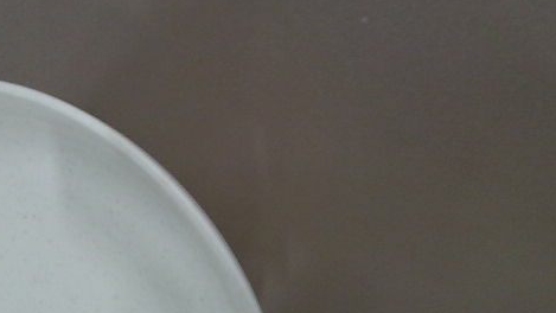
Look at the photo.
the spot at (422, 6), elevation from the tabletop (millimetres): 0
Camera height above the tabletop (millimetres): 204
